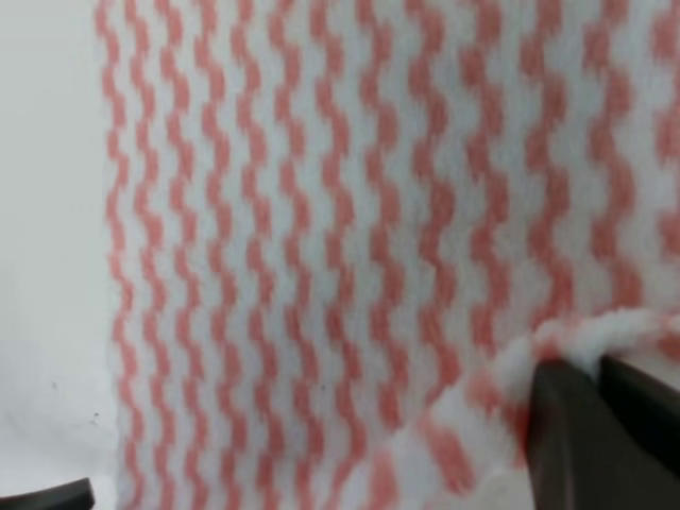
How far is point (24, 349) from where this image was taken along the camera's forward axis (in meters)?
0.26

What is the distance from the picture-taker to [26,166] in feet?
0.82

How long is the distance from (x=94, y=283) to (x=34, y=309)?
35mm

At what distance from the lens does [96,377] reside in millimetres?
239

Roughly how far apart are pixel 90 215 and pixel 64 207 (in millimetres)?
15

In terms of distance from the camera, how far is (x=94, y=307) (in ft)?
0.78

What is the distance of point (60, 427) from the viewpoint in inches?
9.80

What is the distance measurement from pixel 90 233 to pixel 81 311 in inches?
1.18

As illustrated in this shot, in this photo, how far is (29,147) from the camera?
24.9 cm

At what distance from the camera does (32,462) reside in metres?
0.26

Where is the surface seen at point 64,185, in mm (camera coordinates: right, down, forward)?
(-98, -33, 241)

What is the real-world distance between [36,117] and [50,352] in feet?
0.29

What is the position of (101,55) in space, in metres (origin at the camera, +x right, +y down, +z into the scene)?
(-0.079, -0.076, 0.226)

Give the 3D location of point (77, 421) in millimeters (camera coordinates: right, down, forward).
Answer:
(-94, 55, 244)

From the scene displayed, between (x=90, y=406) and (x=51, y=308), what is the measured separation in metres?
0.04

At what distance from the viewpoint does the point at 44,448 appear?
0.25m

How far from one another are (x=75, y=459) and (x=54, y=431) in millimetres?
15

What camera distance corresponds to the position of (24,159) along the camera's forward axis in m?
0.25
